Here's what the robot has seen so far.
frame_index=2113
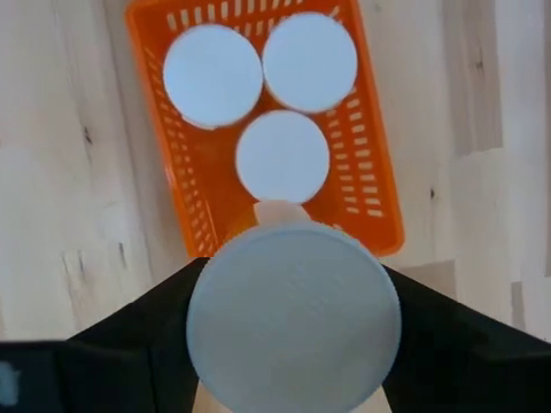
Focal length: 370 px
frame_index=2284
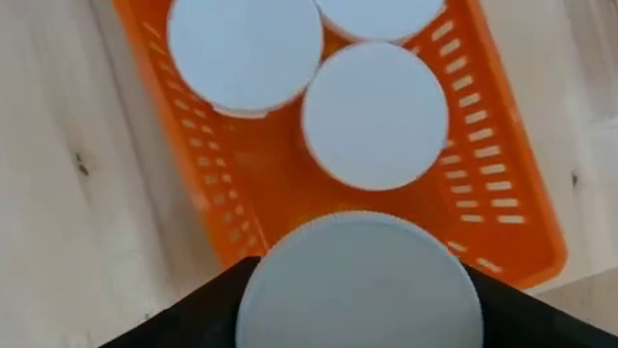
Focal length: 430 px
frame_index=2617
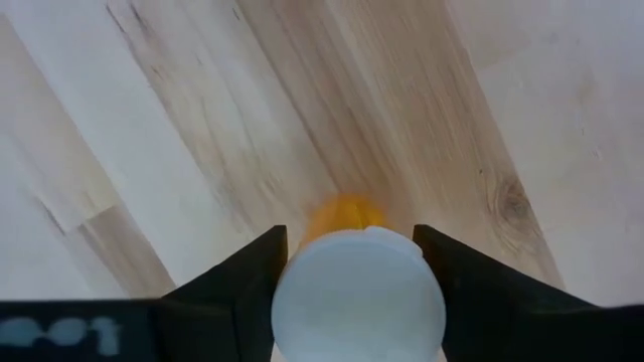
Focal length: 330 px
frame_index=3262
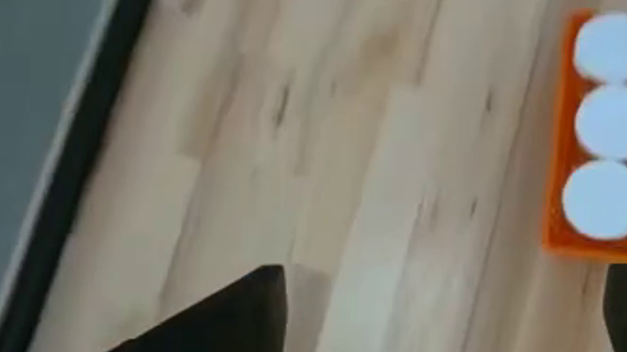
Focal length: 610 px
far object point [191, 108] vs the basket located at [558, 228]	point [191, 108]
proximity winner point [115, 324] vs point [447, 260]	point [447, 260]
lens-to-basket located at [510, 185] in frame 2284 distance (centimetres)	16.2
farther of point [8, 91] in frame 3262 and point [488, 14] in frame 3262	point [8, 91] in frame 3262
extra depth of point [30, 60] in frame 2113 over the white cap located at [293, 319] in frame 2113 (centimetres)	13.9
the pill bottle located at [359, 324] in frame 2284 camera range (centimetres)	7.4
